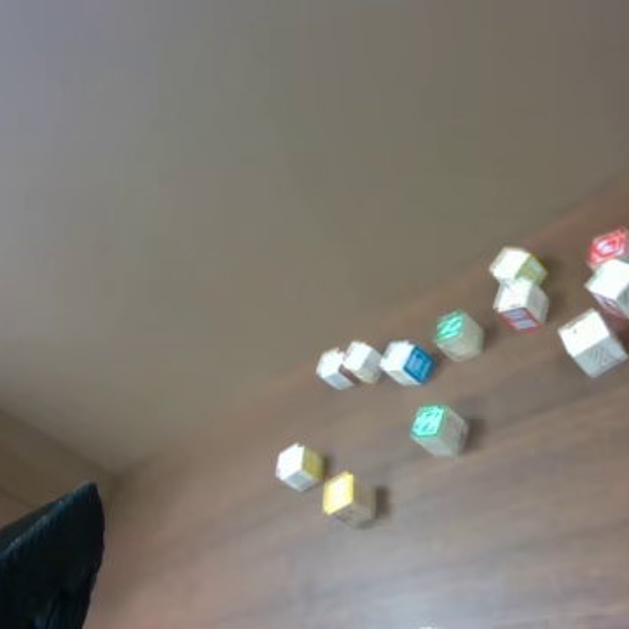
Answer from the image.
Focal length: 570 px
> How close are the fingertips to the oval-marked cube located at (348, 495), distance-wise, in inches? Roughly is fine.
Approximately 16 inches
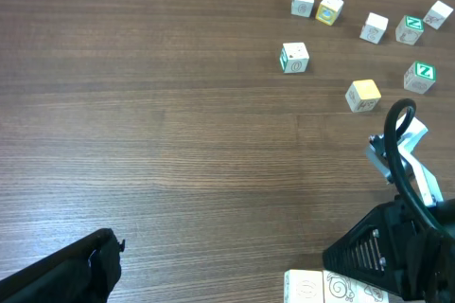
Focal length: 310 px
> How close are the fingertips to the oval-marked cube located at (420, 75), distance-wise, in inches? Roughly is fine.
Approximately 16 inches
